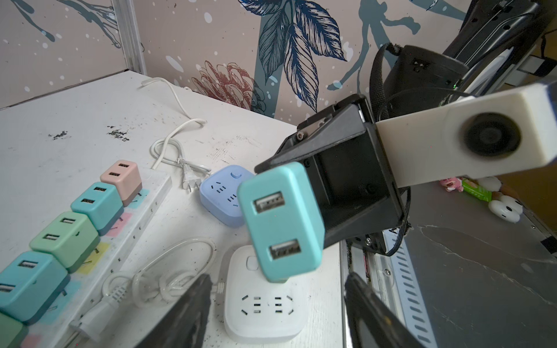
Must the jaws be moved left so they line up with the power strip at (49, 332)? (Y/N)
Y.
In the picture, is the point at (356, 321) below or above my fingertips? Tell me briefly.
The point at (356, 321) appears below the fingertips in the picture.
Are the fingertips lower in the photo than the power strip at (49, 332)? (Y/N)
N.
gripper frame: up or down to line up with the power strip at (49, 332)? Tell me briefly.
Shift down.
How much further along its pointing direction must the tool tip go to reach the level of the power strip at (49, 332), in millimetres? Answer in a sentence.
The fingertips would draw level with the power strip at (49, 332) after a forward move of 36 mm.
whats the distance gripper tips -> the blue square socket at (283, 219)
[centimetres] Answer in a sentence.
The gap between the jaw tips and the blue square socket at (283, 219) is about 3.9 cm.
